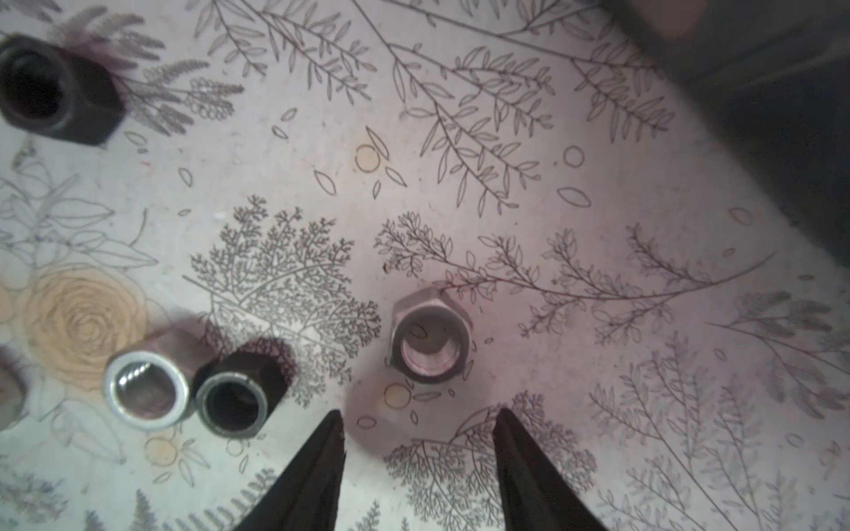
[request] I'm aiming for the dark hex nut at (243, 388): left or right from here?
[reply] Going by the photo, left.
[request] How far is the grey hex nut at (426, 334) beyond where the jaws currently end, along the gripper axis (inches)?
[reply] I'd say 0.6 in.
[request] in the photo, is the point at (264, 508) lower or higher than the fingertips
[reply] The point at (264, 508) is lower in the photo.
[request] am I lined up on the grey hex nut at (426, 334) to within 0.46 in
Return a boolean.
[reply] False
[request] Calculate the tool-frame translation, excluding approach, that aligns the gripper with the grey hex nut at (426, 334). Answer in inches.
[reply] The gripper should go 0.1 in to the right and 0.9 in up.
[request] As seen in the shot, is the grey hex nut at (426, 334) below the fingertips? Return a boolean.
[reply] False.
